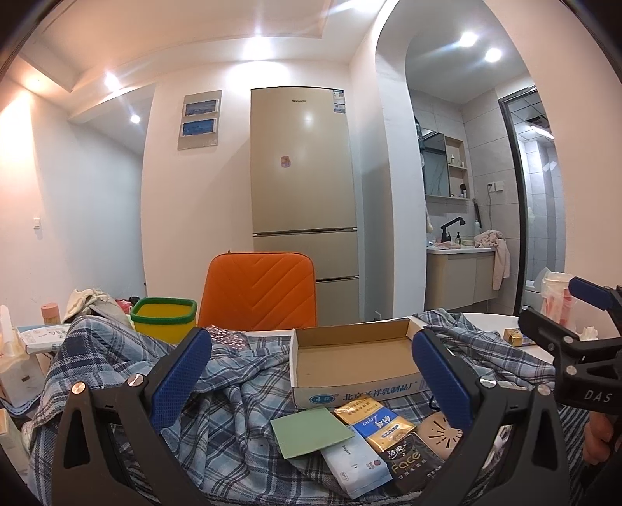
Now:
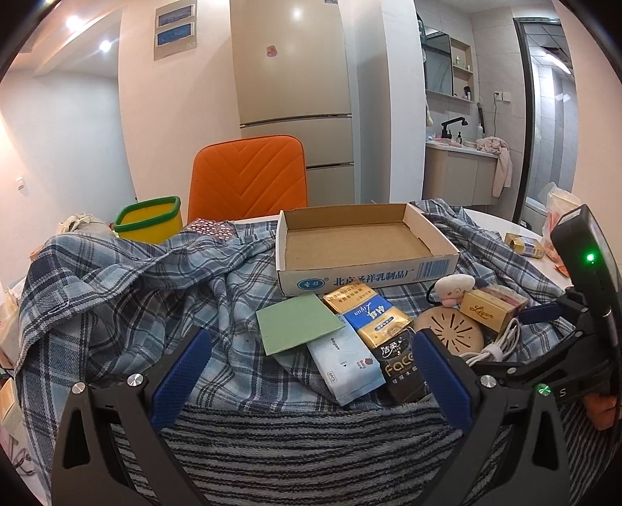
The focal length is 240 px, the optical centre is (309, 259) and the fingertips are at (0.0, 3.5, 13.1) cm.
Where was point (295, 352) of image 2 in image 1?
[309, 457]
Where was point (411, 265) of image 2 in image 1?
[414, 378]
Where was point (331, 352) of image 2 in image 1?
[343, 456]
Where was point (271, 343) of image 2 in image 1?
[287, 449]
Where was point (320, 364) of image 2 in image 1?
[333, 467]
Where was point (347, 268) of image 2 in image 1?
[356, 385]
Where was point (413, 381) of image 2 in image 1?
[417, 476]
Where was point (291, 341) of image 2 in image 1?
[306, 448]
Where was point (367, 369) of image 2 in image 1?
[376, 469]
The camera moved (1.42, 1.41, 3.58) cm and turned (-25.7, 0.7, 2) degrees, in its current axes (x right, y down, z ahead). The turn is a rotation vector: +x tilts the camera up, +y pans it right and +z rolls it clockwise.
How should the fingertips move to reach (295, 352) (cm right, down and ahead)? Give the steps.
Same point in image 1: (309, 457)
Lens distortion: too large to triangulate
Estimated depth ≈ 20.2 cm
Right of the camera ≈ -1.3 cm
Down from the camera ≈ 8.2 cm
Offset = (right, down, depth) - fingertips = (-1.3, 8.2, 20.2) - (0.0, 3.5, 13.1) = (-1.3, 4.7, 7.1) cm
Is that point where the fingertips would close? no
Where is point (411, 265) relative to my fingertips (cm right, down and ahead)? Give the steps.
Same point in image 1: (414, 378)
Lens distortion: too large to triangulate
Estimated depth ≈ 27.4 cm
Right of the camera ≈ 12.4 cm
Down from the camera ≈ 0.7 cm
Offset = (right, down, depth) - fingertips = (12.4, 0.7, 27.4) - (0.0, 3.5, 13.1) = (12.4, -2.8, 14.3) cm
Is that point where the fingertips would close? no
